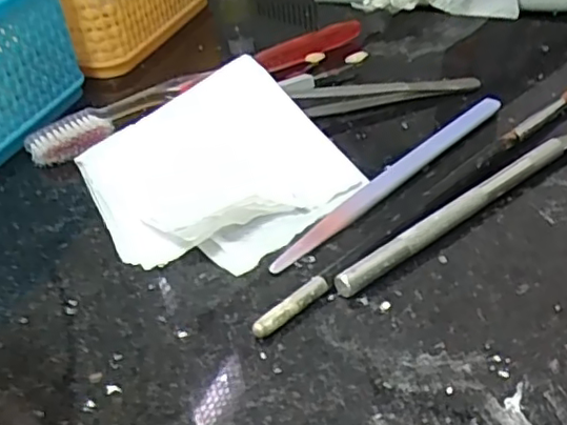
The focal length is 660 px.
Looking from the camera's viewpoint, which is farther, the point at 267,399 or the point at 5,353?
the point at 5,353

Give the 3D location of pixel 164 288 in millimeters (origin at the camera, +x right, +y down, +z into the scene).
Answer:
(-40, 26, 222)

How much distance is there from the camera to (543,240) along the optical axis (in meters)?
0.226

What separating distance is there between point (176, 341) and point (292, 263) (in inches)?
1.90

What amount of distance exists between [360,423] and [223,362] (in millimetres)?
45

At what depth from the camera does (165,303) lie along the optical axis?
217mm

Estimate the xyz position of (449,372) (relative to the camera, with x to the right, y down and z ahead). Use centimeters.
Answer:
(4.7, 4.5, 18.6)

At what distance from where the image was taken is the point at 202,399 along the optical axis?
184 mm

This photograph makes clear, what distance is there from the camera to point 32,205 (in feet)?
0.883

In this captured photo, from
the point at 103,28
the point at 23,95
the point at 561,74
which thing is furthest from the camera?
the point at 561,74

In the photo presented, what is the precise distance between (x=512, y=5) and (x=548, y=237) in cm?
24.4

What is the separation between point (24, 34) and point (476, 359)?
23.4 centimetres

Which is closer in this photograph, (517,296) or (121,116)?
(517,296)

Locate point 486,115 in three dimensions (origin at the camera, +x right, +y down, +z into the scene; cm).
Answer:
(8.9, -4.3, 29.1)

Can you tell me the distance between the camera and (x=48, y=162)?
289mm

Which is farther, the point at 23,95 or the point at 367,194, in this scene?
the point at 23,95

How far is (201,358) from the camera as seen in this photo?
0.647 feet

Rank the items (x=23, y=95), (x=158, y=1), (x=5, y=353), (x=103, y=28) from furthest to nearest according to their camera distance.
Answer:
1. (x=158, y=1)
2. (x=103, y=28)
3. (x=23, y=95)
4. (x=5, y=353)

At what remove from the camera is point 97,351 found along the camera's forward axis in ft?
0.663

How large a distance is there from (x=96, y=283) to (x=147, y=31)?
19.3 cm

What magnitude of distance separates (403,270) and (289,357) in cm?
5.1

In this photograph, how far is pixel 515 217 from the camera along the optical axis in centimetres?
23.7

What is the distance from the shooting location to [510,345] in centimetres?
19.1
